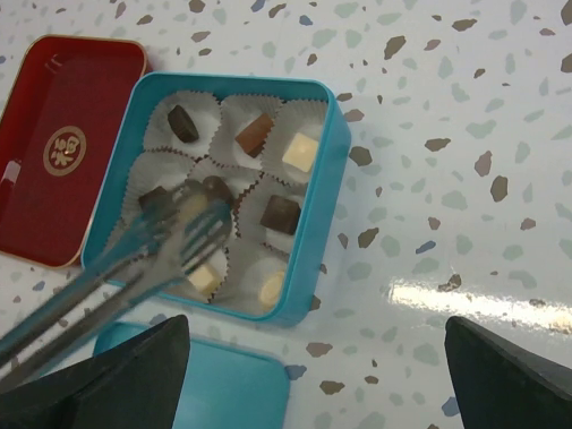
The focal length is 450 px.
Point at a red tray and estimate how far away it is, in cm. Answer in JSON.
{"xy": [35, 192], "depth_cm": 46.4}
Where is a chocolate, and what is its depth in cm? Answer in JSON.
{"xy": [282, 213], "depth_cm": 36.2}
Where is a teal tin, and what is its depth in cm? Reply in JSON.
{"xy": [154, 86], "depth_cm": 38.9}
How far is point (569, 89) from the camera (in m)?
0.332
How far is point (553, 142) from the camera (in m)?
0.329
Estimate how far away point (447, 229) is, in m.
0.339
